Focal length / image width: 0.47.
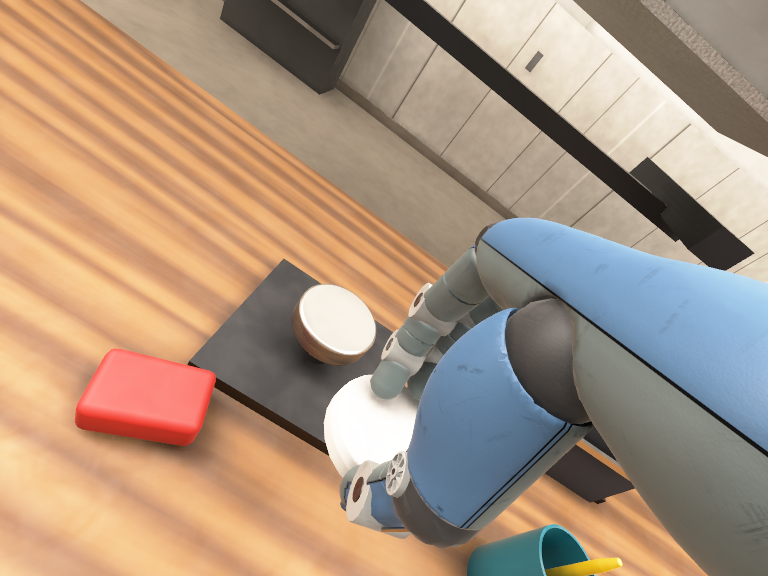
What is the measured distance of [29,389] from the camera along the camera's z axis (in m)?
0.30

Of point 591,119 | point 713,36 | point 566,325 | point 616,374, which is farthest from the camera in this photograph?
point 591,119

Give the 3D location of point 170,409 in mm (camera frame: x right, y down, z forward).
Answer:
(-175, 100, 308)

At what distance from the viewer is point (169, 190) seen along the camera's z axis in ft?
1.67

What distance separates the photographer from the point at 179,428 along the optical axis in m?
0.31

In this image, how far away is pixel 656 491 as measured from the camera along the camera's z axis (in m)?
0.07

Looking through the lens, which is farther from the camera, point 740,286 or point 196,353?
point 196,353

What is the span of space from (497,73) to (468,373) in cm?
208.9

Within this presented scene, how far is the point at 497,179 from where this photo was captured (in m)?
3.77

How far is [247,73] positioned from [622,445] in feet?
10.98

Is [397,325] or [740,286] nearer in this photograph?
[740,286]

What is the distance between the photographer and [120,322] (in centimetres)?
36.8

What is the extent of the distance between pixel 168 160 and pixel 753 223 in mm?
4692

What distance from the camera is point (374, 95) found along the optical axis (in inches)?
142.18

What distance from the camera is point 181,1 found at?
296.0 cm

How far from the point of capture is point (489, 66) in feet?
5.98

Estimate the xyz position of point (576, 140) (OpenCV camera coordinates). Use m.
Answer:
(0.978, -0.750, 1.908)

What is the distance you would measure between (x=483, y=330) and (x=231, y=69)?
10.597 feet

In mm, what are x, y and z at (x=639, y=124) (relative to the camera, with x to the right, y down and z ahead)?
(2190, -1401, 3218)

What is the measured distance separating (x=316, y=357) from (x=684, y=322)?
13.76 inches

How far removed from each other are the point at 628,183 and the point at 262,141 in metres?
1.97

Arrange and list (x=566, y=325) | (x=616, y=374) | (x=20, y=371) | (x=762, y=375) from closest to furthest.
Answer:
(x=762, y=375) → (x=616, y=374) → (x=566, y=325) → (x=20, y=371)

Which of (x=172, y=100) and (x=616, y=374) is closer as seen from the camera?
(x=616, y=374)
